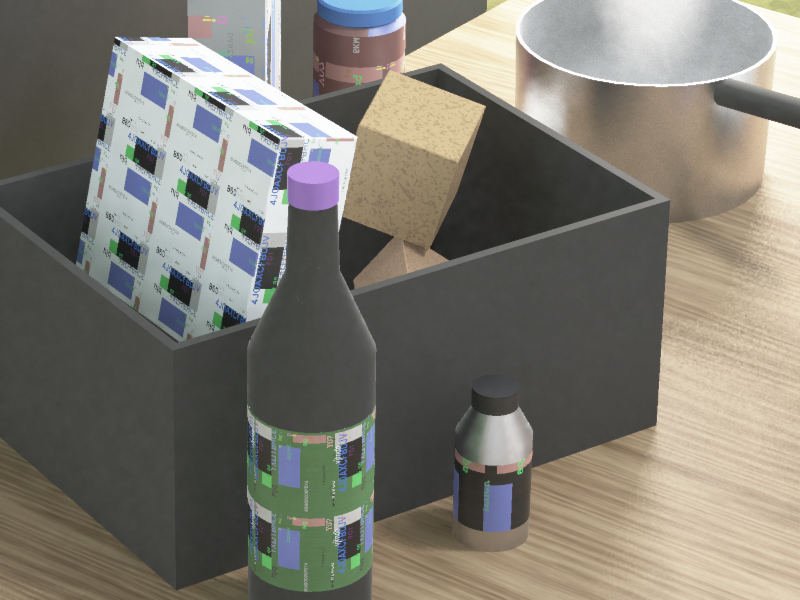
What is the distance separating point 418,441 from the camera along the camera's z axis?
2.230m

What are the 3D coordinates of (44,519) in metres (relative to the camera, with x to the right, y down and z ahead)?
(-0.228, 0.141, 2.232)

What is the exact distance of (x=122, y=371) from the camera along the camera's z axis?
2145mm

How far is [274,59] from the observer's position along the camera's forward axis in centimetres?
252.3

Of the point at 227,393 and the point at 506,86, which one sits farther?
the point at 506,86

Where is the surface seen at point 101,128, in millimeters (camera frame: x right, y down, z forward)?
(-195, -112, 2272)

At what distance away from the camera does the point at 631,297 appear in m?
2.290

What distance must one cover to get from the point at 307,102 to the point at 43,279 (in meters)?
0.281

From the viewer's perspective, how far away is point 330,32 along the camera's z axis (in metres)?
2.683

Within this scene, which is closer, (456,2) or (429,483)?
(429,483)

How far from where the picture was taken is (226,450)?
7.014 feet

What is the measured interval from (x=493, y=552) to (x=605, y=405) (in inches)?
6.38

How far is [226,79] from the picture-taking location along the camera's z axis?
7.249ft

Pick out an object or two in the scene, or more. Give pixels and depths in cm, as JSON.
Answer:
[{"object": "bottle", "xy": [311, 415], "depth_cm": 203.1}, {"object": "box", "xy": [410, 158], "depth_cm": 229.5}]

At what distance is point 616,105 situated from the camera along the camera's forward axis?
257.9 centimetres

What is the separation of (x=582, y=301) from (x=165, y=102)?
0.301 meters

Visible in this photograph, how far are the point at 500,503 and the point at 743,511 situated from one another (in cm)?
17.3

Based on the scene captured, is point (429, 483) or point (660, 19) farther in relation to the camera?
point (660, 19)
